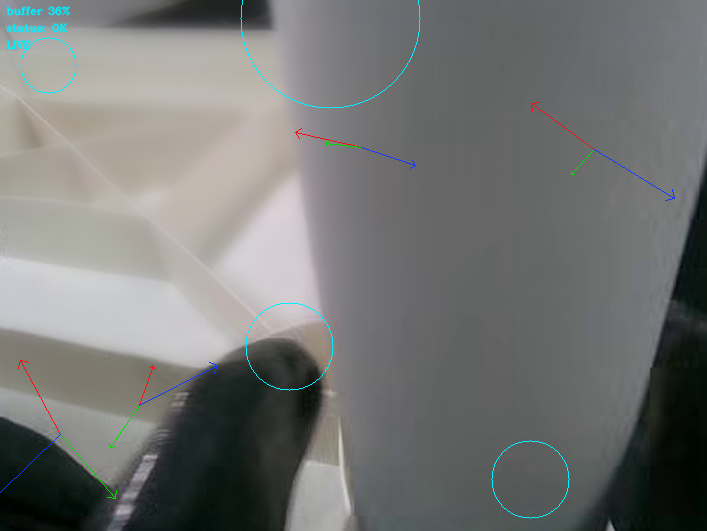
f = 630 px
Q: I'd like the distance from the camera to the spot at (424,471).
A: 60 mm
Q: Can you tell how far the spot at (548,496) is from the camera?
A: 61 mm
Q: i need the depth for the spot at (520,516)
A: 62 mm
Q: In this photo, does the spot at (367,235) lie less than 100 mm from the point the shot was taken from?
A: Yep
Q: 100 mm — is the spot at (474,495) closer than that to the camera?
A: Yep
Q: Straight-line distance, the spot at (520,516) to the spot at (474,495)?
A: 6 mm
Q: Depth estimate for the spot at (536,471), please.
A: 60 mm
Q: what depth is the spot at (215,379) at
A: 74 mm
